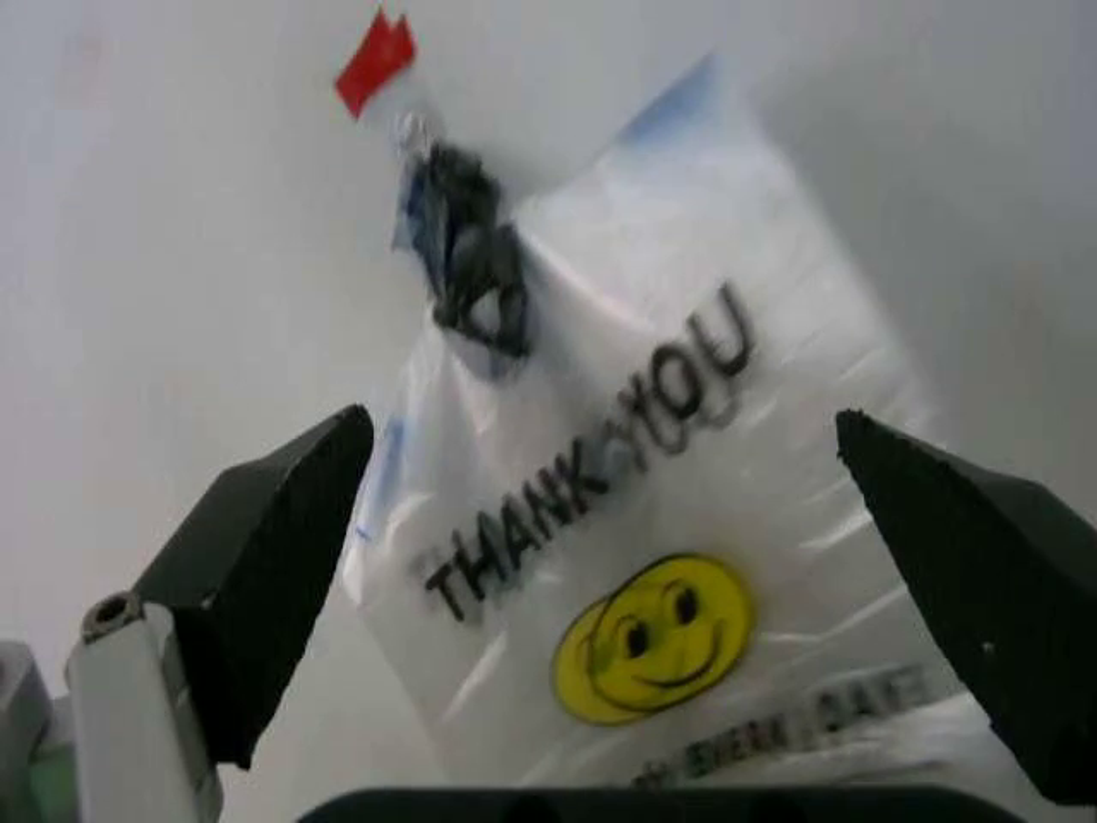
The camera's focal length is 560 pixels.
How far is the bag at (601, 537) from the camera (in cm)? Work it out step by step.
Actual size ≈ 33.5 cm
Edge pixels: (393, 664), (903, 355)
Apparent size = √((903 − 393)² + (664 − 355)²) = 596 px
Depth = focal length × actual size ÷ apparent size = 560 × 33.5 ÷ 596 = 31.5 cm
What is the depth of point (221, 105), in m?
0.40
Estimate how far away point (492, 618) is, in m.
0.36
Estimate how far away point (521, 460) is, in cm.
34.0
